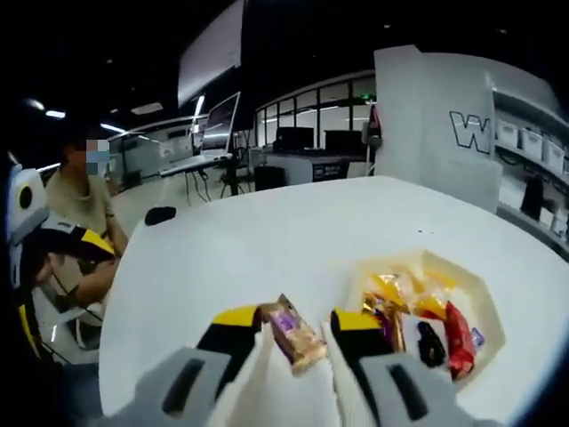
Input: Checking: how far is point (339, 118) from my camera right now? Use centimeters. Round it. Use a full sentence.
Output: The depth of point (339, 118) is 326 cm.
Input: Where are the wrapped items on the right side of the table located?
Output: The wrapped items on the right are in a pale, shallow tray on the table.
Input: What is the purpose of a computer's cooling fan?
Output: A cooling fan moves air through the computer to carry heat away from its components.
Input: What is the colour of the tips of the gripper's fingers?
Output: Yellow and black.
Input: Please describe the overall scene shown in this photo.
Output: The photo shows a wide-angle view of a white table in a large indoor room with a dark ceiling. A gripper is at a small wrapped item near a tray of colourful packets, and a person is seated on the left. Screens, a partition wall and shelves holding various items are visible in the background.
